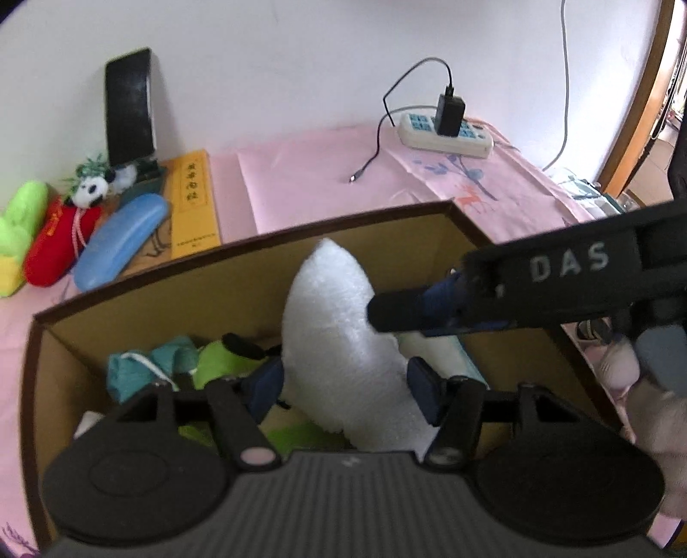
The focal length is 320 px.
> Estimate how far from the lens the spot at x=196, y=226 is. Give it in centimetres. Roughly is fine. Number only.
32
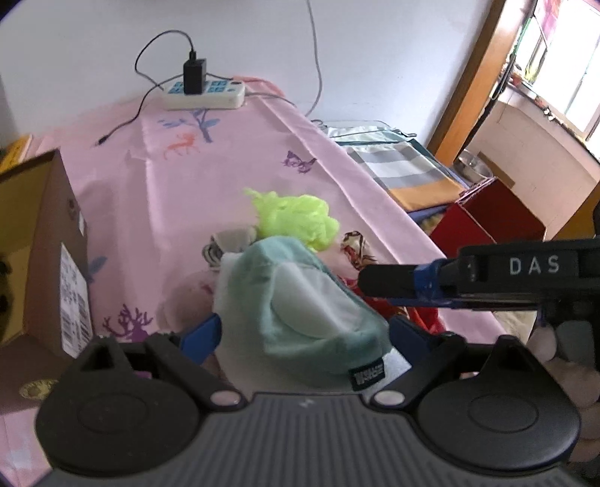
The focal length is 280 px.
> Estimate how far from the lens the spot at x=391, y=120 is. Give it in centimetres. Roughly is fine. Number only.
99
